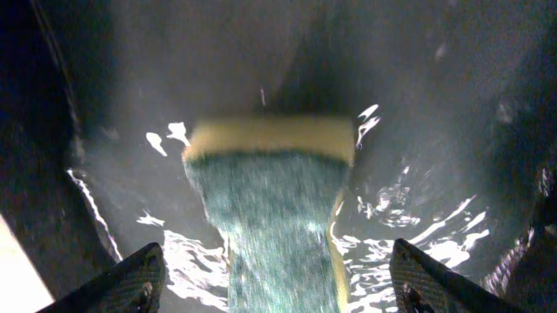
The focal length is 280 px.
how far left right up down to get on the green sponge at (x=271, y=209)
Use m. left: 0.002 / up: 0.013
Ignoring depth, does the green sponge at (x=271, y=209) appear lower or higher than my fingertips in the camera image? higher
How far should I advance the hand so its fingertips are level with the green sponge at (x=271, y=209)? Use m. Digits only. 0.009
